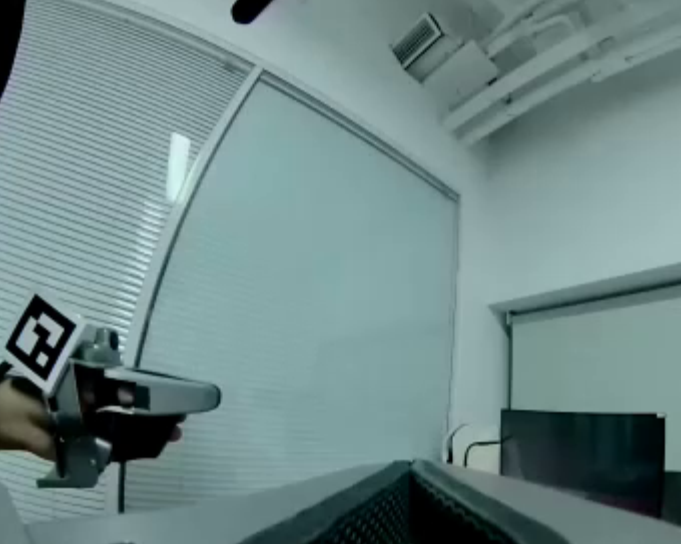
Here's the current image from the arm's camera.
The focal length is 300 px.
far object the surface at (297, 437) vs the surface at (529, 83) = surface at (529, 83)
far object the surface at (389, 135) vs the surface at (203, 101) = surface at (389, 135)
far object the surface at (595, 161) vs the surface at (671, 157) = surface at (595, 161)
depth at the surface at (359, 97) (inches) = 57.0
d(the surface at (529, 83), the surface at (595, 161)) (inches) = 23.2
